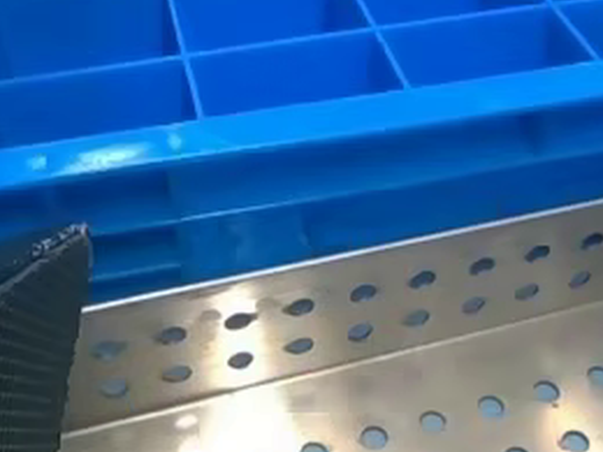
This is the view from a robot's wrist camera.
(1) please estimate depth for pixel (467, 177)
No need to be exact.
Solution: ~23 cm
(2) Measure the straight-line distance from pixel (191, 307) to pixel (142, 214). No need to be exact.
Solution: ~3 cm
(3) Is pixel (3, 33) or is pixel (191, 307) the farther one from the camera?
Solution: Pixel (3, 33)
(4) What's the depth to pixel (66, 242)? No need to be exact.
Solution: ~10 cm
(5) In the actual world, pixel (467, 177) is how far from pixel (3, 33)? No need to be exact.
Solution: ~16 cm
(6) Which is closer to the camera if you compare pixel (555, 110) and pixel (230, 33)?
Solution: Pixel (555, 110)
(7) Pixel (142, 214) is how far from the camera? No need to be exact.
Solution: ~22 cm
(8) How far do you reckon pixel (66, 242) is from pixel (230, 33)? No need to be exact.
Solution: ~21 cm
